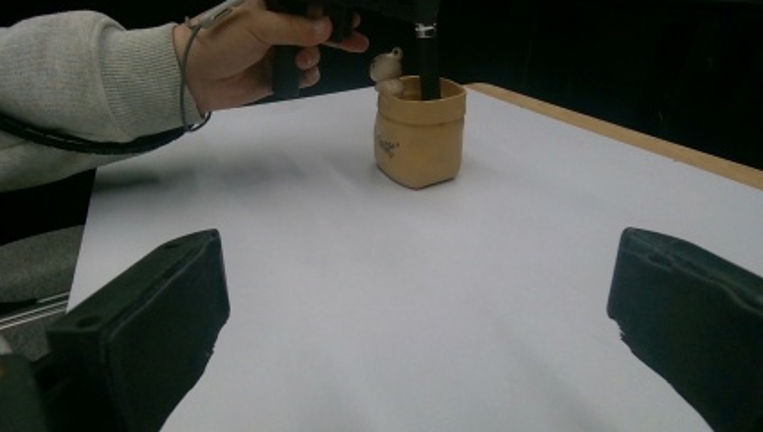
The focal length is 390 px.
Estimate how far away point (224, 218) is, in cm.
30.3
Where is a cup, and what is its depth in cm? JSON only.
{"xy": [420, 125], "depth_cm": 30.8}
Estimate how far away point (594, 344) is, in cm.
20.0
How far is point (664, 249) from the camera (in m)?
0.07
